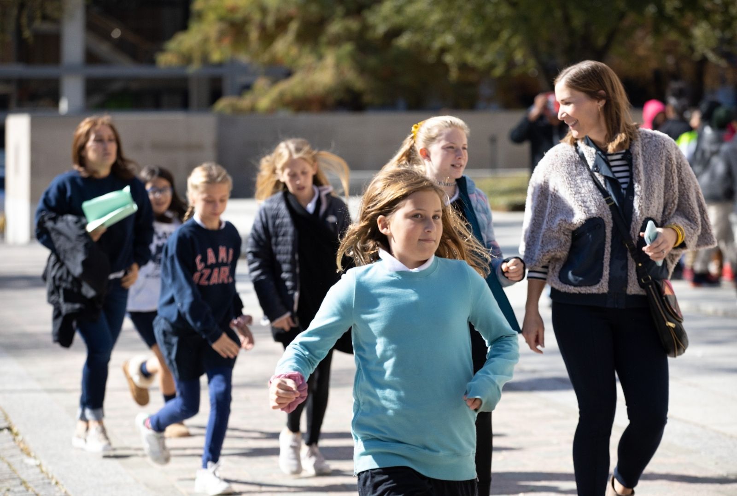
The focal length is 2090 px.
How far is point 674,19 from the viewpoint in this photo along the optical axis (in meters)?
41.2

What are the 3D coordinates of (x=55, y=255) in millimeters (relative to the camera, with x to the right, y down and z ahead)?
(-1803, 44, 12039)

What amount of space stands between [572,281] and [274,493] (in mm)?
2563

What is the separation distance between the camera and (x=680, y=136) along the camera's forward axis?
23484mm

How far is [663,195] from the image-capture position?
27.6ft

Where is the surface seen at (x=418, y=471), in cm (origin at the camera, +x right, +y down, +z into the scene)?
(15, 69, 643)

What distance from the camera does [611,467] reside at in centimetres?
1087

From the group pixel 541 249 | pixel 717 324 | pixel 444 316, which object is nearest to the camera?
pixel 444 316

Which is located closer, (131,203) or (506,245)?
(131,203)

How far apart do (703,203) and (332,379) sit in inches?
289

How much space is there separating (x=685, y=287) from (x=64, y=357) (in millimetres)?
8496

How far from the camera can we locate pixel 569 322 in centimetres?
836

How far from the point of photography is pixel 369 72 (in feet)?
198

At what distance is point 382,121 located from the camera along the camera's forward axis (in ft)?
169

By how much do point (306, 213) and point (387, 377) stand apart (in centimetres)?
452

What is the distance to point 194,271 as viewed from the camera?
10555 millimetres

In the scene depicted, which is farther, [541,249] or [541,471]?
[541,471]

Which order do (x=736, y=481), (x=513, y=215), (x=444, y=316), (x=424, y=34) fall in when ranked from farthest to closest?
(x=424, y=34) → (x=513, y=215) → (x=736, y=481) → (x=444, y=316)

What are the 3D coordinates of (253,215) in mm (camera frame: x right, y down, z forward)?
(-2056, -589, 37437)

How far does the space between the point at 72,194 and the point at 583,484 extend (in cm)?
475

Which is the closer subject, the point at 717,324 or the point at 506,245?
the point at 717,324

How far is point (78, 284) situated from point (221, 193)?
141 cm

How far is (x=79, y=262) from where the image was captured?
11539 millimetres
